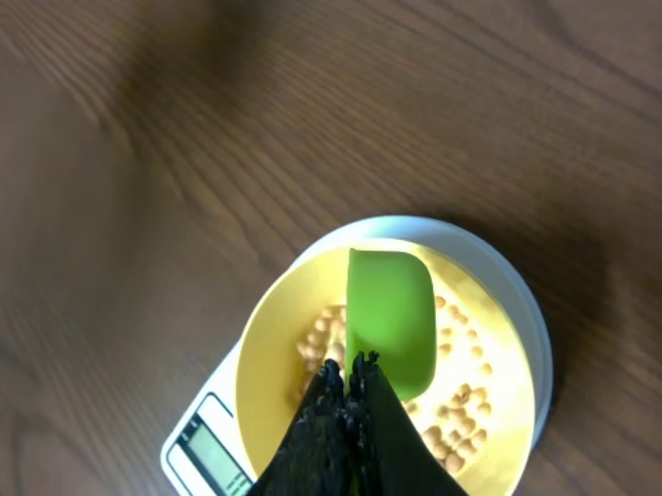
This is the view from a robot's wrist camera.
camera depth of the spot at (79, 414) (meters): 0.326
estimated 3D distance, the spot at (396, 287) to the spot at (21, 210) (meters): 0.423
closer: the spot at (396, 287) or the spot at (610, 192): spot at (396, 287)
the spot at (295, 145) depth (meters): 0.316
